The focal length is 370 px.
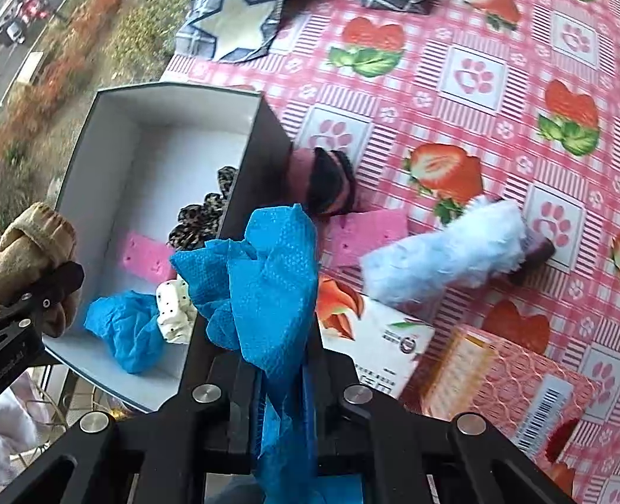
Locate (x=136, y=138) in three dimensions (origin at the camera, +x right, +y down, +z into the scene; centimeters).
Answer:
(-20.5, -13.4, 37.9)

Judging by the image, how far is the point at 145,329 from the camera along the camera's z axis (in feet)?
1.012

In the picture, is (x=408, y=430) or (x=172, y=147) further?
(x=172, y=147)

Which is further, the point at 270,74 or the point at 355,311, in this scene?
the point at 270,74

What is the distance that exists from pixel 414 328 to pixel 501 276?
0.109 m

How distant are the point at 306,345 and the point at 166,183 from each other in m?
0.332

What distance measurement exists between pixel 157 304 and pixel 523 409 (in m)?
0.321

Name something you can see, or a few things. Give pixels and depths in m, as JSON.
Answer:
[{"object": "fluffy roll", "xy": [446, 256], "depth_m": 0.245}]

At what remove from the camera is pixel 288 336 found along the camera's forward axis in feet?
0.307

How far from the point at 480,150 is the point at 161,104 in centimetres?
32.3

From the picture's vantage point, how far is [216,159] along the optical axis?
359mm

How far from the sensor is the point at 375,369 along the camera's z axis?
9.96 inches

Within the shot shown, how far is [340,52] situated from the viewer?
353 mm

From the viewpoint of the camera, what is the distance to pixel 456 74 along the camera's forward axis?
322 mm

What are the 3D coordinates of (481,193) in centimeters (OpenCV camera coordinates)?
(16.0, -5.2, 30.7)

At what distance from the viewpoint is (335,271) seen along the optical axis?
32.8cm

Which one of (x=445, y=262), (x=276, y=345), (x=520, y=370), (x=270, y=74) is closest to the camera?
(x=276, y=345)

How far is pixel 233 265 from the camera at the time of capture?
114 millimetres
